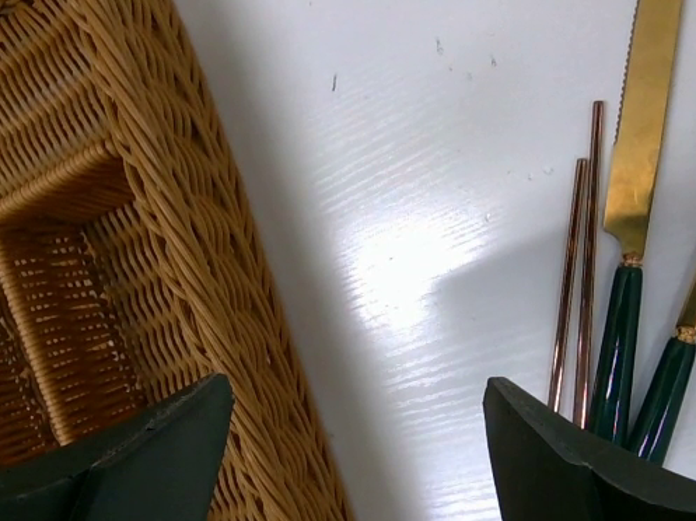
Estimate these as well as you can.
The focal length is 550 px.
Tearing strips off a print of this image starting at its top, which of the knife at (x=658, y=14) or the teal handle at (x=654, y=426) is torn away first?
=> The knife.
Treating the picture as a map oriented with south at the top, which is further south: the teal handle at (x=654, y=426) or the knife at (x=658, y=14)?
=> The knife.
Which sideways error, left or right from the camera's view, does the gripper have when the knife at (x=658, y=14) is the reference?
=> Left.
